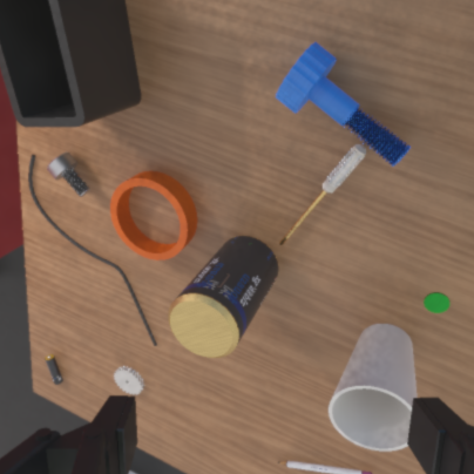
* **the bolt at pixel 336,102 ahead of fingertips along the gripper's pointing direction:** 214 millimetres
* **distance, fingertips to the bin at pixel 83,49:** 324 millimetres
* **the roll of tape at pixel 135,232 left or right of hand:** left
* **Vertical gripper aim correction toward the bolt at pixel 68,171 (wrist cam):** up
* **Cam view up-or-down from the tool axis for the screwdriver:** up
